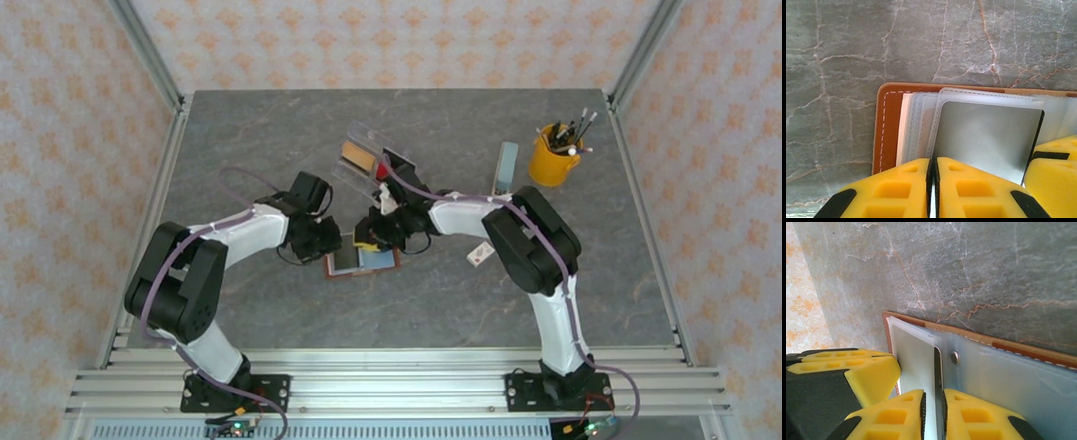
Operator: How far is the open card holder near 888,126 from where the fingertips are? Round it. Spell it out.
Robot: One inch.
